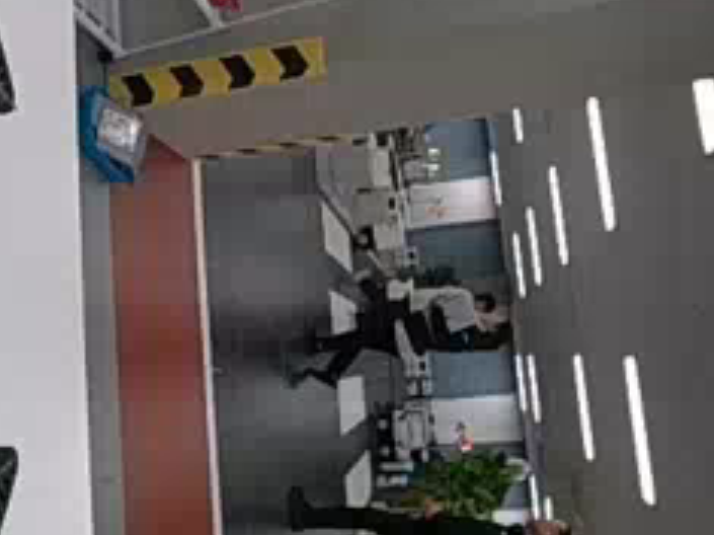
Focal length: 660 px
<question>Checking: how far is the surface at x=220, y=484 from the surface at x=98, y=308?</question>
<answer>About 55.5 in.</answer>
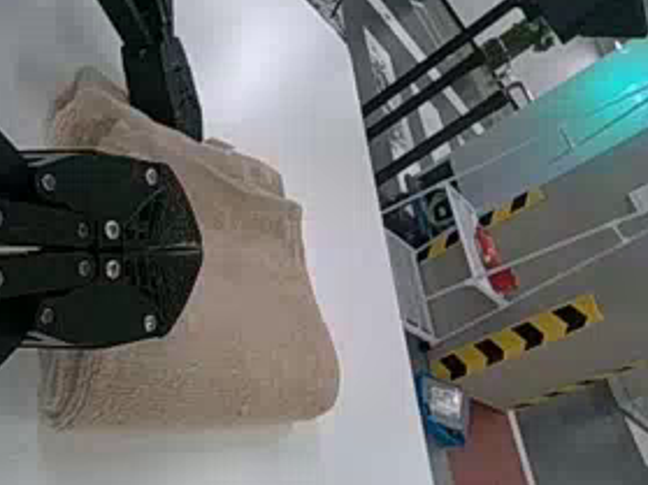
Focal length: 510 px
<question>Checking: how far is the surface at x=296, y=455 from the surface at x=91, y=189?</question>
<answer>About 9.5 in.</answer>
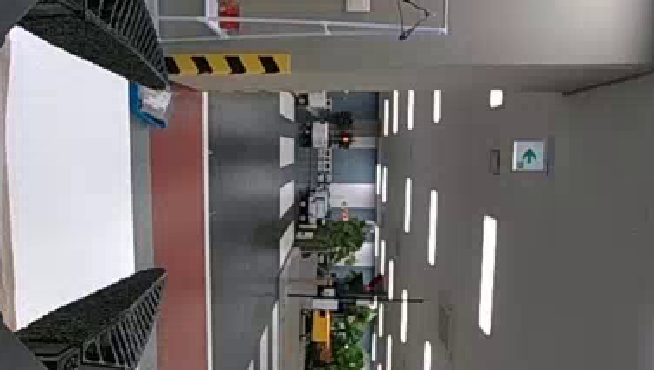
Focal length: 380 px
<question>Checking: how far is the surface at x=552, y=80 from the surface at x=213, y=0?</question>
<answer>About 79.8 in.</answer>
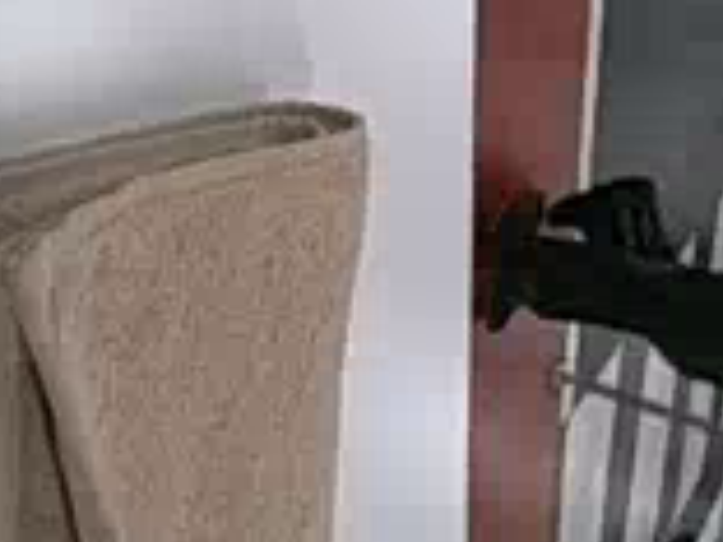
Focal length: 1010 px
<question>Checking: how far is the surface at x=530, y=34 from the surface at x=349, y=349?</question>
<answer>About 96.1 in.</answer>
